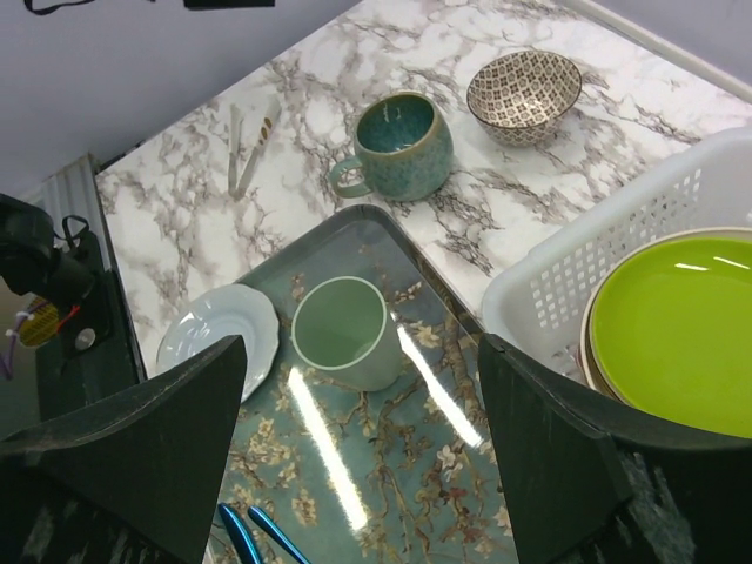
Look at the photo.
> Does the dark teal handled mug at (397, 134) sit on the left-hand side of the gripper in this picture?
Nope.
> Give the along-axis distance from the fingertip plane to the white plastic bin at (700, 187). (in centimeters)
21.1 cm.
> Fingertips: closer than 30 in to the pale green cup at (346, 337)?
Yep.
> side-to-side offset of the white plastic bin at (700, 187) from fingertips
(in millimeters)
Right by 264 mm.
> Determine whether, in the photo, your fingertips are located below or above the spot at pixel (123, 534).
Above.
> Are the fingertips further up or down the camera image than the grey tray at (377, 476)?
Up.
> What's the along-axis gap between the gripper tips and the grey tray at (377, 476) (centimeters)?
4.8 cm.
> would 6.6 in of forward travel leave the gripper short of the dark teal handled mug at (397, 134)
Yep.
